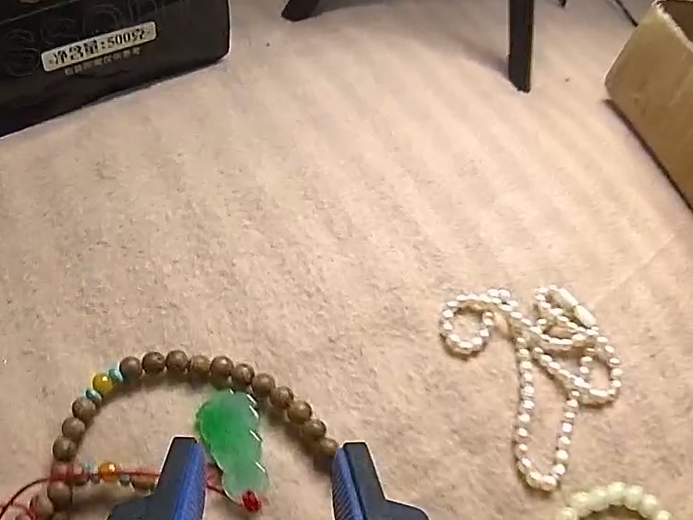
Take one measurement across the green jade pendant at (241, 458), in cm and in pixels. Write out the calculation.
Physical span ≈ 3.3 cm
Opposite edges: (215, 394), (260, 503)
Span in the image = √((260 - 215)² + (503 - 394)²) = 118 px
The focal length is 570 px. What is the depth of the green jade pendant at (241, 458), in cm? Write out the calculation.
Depth = focal length × physical span / span in the image = 570 × 3.3 / 118 = 15.9 cm
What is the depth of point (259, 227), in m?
0.191
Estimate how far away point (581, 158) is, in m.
0.224
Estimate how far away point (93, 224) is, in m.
0.187
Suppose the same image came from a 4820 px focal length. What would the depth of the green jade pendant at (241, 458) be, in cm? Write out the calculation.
Depth = focal length × physical span / span in the image = 4820 × 3.3 / 118 = 134.8 cm
